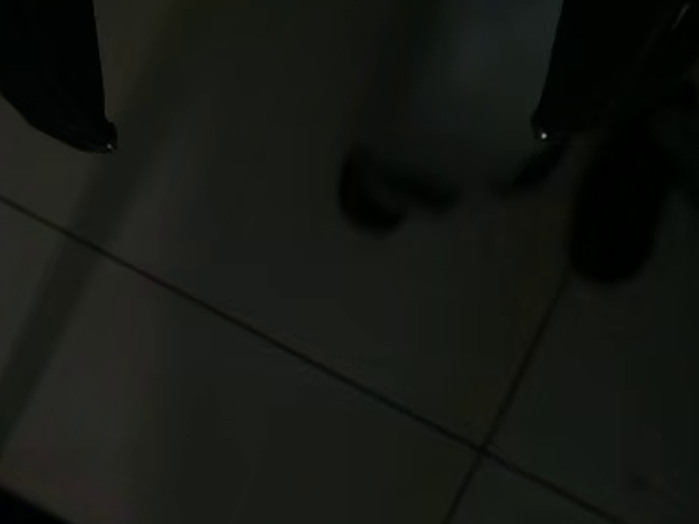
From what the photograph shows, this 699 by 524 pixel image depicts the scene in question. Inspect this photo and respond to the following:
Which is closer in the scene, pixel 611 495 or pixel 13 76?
pixel 13 76

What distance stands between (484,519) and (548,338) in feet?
0.58

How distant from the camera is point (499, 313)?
68.6cm

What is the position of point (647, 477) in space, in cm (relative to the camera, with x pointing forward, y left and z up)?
(69.0, -26.9, -19.6)

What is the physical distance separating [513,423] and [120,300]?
15.30 inches

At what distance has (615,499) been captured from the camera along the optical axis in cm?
68.8

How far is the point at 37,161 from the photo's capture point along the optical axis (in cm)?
66.8

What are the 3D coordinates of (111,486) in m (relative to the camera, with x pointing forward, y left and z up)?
(0.673, 0.230, -0.217)

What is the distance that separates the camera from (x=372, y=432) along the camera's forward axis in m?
0.68

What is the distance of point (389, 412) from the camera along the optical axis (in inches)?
26.88

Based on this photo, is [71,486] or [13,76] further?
[71,486]

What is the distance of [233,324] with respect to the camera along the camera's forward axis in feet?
2.23

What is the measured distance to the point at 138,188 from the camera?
0.67 metres

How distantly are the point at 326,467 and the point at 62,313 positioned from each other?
0.29 m

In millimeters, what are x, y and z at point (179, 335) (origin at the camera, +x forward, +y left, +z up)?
(678, 164, -71)

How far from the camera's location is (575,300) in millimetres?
688

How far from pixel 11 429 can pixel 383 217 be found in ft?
1.36

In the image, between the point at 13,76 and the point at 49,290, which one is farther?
the point at 49,290

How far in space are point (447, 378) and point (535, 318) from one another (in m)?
0.10

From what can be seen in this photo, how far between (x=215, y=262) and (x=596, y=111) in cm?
60.1

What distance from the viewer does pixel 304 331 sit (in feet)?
2.23
